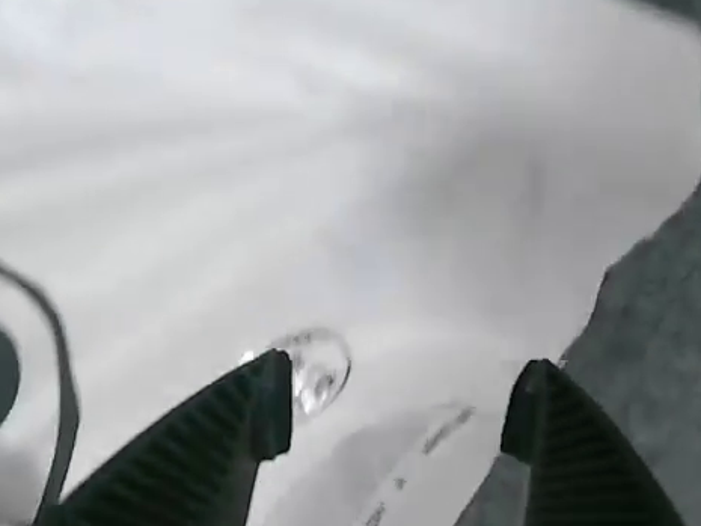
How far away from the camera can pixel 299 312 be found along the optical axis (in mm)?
186

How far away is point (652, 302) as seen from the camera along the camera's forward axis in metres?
0.191

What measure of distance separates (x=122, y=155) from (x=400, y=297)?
0.082 m

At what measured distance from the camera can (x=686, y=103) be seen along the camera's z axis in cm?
17.8

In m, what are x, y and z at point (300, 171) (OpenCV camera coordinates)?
(-0.013, -0.024, 0.178)

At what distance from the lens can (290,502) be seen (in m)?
0.198

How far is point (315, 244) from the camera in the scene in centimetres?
18.2

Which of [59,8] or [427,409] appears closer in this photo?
[59,8]

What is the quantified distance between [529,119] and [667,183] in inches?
1.64

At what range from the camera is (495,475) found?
0.200 metres

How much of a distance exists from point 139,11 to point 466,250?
10.3cm

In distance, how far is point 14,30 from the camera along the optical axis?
0.165 metres

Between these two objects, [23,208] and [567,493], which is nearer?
[567,493]

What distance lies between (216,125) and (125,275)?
4.7 cm

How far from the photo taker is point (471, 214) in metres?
0.184

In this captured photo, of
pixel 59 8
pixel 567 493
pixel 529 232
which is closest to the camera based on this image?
pixel 567 493

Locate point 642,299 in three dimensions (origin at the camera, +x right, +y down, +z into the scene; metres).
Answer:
(0.082, 0.010, 0.191)

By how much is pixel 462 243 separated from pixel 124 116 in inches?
3.69

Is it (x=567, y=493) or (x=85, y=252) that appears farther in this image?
(x=85, y=252)

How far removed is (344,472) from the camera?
0.644 feet

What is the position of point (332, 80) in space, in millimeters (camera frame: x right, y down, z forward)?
(-5, -46, 173)

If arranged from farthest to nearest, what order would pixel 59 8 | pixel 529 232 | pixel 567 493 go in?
1. pixel 529 232
2. pixel 59 8
3. pixel 567 493

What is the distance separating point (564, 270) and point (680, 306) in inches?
1.41
